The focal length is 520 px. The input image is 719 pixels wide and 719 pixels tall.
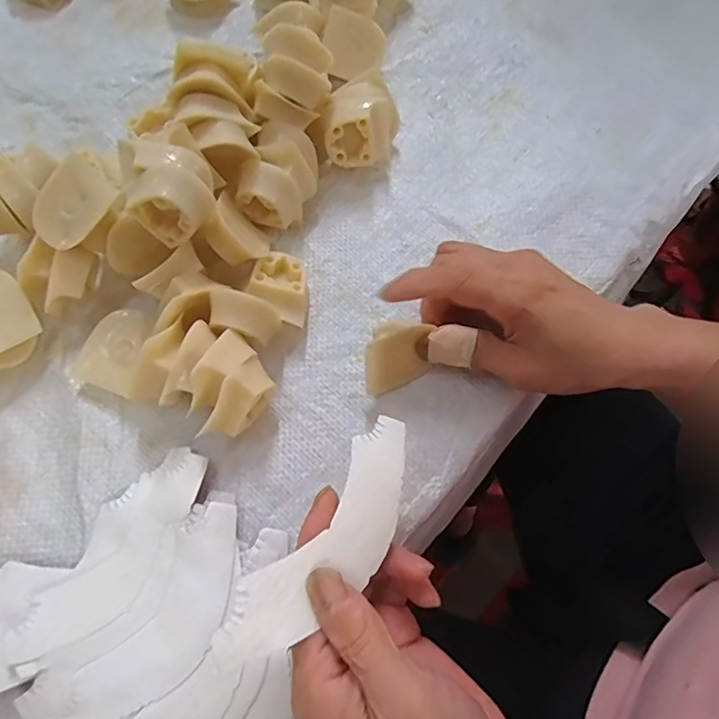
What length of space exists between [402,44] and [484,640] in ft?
1.595

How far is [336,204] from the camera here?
1.118 ft

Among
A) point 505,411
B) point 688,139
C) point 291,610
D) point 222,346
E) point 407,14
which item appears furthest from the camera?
point 407,14

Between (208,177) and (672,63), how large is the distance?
0.350 m

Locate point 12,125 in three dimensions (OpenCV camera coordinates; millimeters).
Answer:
(-242, -163, 361)

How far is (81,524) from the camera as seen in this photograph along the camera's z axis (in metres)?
0.270

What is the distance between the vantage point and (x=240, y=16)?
0.404m

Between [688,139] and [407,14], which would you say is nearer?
[688,139]

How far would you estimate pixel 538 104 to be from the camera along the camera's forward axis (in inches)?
14.56

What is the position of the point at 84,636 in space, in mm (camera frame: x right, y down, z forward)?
(-129, 130, 242)

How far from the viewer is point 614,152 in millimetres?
359

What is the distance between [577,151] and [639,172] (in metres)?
0.043

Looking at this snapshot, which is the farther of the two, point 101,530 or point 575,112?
point 575,112

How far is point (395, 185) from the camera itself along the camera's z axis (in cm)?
34.7

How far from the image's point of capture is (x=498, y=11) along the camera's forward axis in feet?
1.288

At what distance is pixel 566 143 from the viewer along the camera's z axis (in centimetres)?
36.0

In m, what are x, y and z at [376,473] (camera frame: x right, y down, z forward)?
(0.008, 0.050, 0.226)

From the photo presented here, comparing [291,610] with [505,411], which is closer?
[291,610]

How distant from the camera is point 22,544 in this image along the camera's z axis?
26.7 cm

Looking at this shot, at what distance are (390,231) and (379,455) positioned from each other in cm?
16.5

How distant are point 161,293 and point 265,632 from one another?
0.182 meters

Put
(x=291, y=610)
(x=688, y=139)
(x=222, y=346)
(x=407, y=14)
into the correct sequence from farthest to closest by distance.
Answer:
(x=407, y=14)
(x=688, y=139)
(x=222, y=346)
(x=291, y=610)

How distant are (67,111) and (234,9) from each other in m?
0.153
